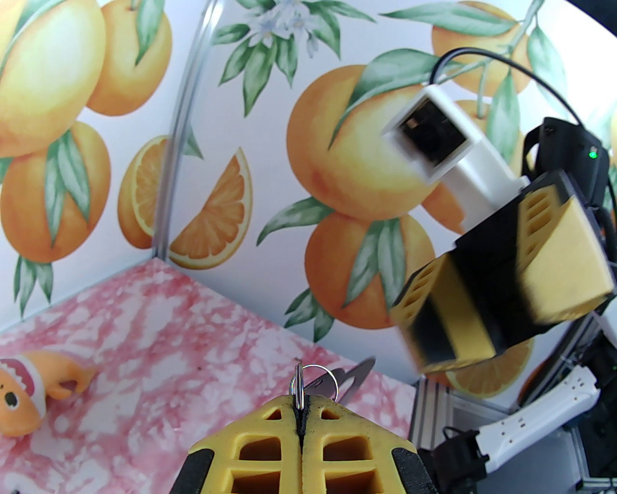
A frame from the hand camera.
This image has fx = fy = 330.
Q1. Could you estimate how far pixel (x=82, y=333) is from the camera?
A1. 0.474 meters

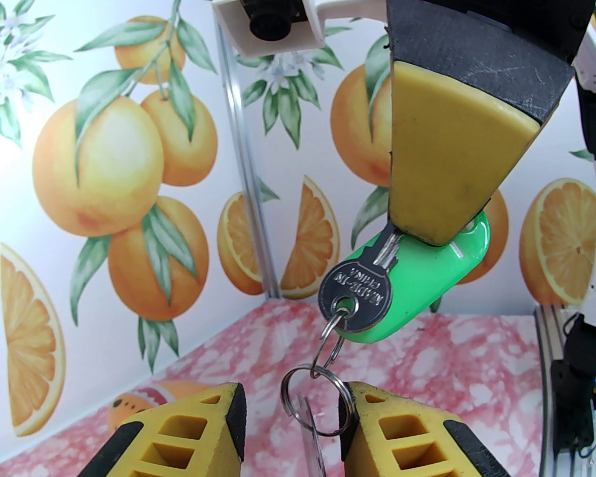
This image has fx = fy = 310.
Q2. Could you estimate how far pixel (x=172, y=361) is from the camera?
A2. 0.643 meters

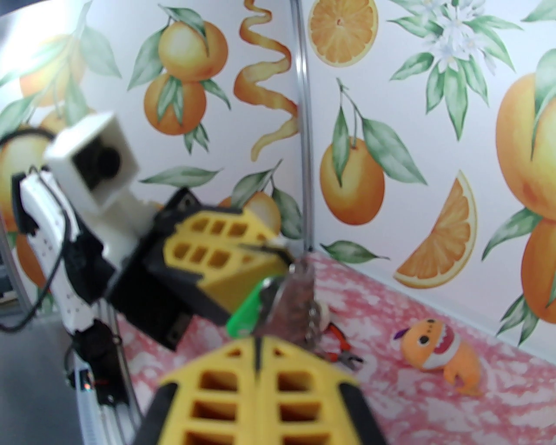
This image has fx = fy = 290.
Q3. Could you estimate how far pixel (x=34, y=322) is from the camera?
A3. 0.601 meters

